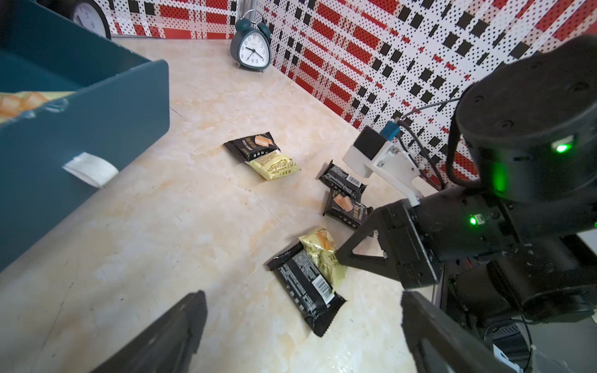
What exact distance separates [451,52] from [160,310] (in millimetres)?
620

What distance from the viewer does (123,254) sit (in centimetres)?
20.0

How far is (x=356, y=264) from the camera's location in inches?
9.26

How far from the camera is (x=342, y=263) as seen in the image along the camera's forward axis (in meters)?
0.248

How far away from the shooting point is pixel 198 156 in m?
0.305

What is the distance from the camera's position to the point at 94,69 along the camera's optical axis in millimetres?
186

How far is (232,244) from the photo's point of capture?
0.245 metres

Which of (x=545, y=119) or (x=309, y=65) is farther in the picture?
(x=309, y=65)

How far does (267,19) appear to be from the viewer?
0.627 meters

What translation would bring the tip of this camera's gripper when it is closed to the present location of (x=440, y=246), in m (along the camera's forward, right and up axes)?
(0.080, 0.116, 0.002)

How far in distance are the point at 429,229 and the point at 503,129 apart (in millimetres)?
95

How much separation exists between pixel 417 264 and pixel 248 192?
0.716 feet

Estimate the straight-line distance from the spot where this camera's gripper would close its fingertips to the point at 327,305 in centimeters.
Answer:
15.6

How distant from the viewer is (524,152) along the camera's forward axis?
0.102m

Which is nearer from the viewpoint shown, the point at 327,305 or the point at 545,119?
the point at 545,119

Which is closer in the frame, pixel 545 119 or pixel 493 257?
pixel 545 119

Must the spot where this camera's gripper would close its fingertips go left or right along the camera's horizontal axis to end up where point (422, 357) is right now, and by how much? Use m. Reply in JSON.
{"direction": "right", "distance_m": 0.047}

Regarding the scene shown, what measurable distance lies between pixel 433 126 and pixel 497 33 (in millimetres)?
184

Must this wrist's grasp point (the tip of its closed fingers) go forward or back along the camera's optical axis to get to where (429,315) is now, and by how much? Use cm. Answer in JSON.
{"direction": "back", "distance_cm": 1.9}

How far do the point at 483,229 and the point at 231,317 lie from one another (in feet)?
0.745

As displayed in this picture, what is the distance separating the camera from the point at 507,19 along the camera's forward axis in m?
0.376

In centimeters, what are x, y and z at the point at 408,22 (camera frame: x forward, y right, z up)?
(45.3, 23.2, 32.8)

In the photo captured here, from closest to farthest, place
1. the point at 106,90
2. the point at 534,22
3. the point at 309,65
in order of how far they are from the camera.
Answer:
the point at 106,90 → the point at 534,22 → the point at 309,65

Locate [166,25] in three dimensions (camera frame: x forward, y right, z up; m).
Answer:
(0.514, -0.332, 0.367)

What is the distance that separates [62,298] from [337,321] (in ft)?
0.814

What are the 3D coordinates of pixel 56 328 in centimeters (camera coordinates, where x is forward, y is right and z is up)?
(15.7, -18.4, -10.1)

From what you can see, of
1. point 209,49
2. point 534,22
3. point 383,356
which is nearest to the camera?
point 383,356
